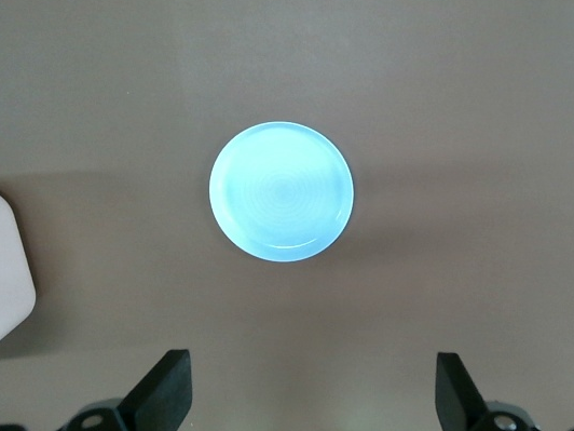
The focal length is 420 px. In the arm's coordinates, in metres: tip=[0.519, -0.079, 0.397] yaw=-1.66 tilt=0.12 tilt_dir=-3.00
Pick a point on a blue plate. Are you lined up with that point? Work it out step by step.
Blue plate: at (282, 180)
Where the gripper would land: (326, 186)
Error right in the picture ~ -0.057 m
Error up in the picture ~ 0.009 m
Picture right, in the arm's axes = (cos(yaw), sin(yaw)) = (cos(-1.66), sin(-1.66)) = (-0.089, -0.996)
Picture up, in the arm's axes = (-sin(yaw), cos(yaw)) = (0.996, -0.089)
Move = error right * picture right + error up * picture up = -0.057 * (-0.089, -0.996) + 0.009 * (0.996, -0.089) = (0.014, 0.056) m
New position = tip + move = (0.519, -0.079) + (0.014, 0.056) = (0.533, -0.023) m
Distance to move = sqrt(0.014**2 + 0.056**2) = 0.058 m
Lined up (within 0.02 m)? 0.058 >= 0.02, so no
